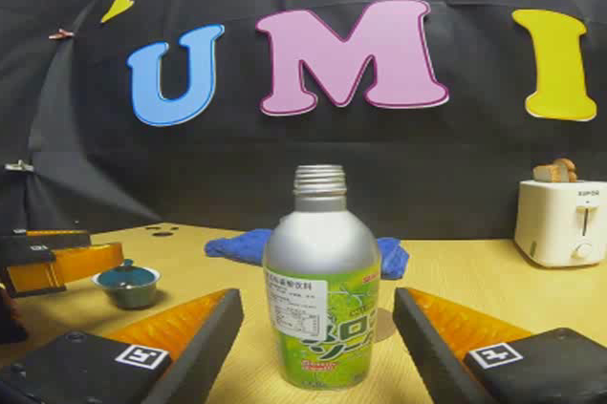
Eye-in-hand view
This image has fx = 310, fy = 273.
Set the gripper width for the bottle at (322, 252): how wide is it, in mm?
61 millimeters
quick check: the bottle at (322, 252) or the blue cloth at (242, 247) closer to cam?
the bottle
